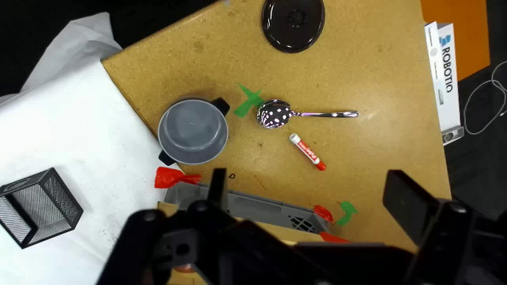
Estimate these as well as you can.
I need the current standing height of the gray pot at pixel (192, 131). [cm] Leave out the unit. 5.8
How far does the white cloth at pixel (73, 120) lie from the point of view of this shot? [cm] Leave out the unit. 52.0
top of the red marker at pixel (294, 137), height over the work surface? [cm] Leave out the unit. 1.6
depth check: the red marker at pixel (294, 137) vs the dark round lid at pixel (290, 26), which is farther red marker
